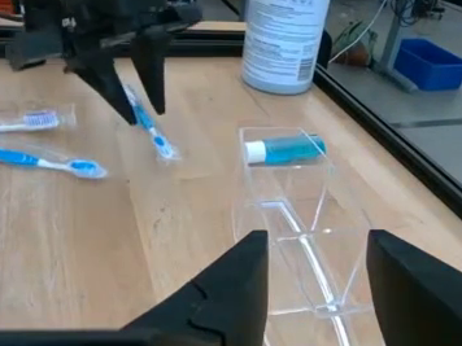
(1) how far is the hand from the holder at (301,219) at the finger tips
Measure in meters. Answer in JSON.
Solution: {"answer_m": 0.269}
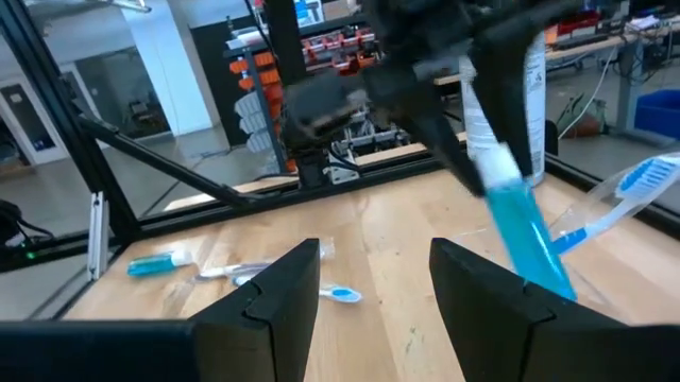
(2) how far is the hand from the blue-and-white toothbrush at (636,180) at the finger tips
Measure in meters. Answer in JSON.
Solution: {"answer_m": 0.178}
